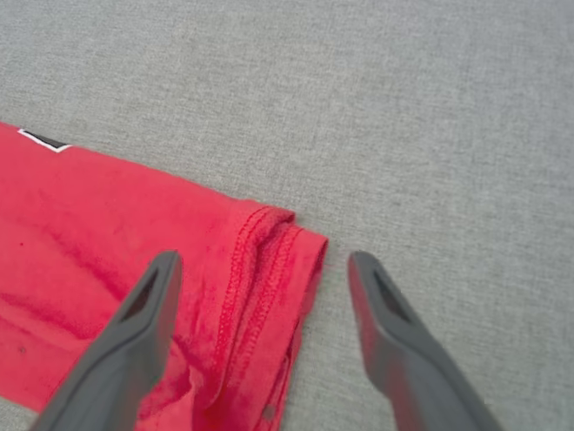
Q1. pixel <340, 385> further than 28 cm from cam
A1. nope

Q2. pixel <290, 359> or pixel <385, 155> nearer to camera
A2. pixel <290, 359>

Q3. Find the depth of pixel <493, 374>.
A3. approximately 17.1 cm

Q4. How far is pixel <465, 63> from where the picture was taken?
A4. approximately 23.3 cm

